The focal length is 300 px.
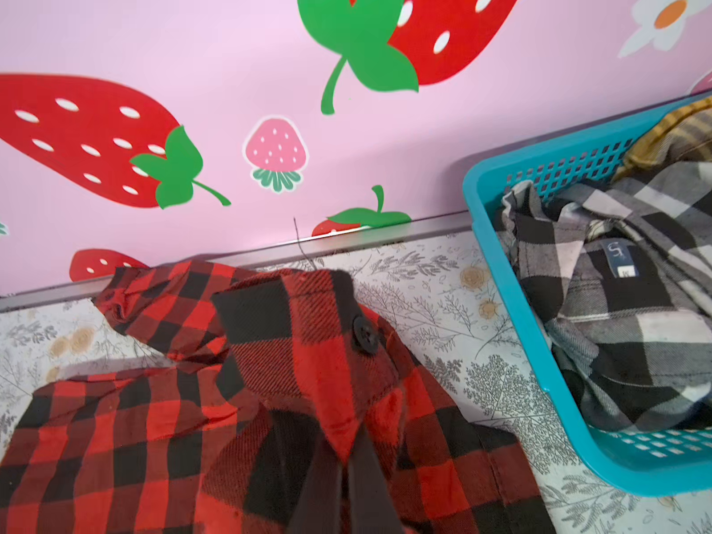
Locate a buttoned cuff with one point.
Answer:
(357,333)

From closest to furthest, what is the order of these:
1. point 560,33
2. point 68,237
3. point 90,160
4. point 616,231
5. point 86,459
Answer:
point 560,33 < point 616,231 < point 90,160 < point 86,459 < point 68,237

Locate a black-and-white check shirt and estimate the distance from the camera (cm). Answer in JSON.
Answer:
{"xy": [640, 324], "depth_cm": 22.8}

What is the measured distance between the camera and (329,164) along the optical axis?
13.40 inches

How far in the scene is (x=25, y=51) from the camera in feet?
0.72

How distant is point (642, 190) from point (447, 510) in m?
0.33

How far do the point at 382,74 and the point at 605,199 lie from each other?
0.24 meters

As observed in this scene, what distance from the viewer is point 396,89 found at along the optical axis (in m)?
0.27

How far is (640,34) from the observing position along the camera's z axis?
249mm

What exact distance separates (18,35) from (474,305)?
46.6cm

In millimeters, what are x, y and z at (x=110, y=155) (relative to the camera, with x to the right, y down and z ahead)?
(-262, -111, 307)

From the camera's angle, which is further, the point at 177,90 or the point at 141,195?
the point at 141,195

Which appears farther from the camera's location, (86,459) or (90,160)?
(86,459)

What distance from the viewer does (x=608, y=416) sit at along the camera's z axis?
23.7cm

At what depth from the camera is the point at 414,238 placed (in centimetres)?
41.5

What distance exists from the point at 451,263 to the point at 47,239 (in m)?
0.57

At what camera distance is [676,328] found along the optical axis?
8.66 inches

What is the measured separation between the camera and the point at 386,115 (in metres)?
0.29

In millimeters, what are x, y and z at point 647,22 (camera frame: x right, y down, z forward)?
(230, -182, 242)
